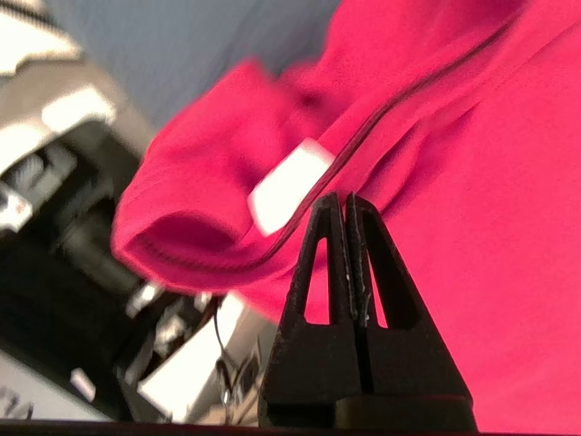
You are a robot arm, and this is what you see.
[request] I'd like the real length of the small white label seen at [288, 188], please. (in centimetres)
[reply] 3.6 cm
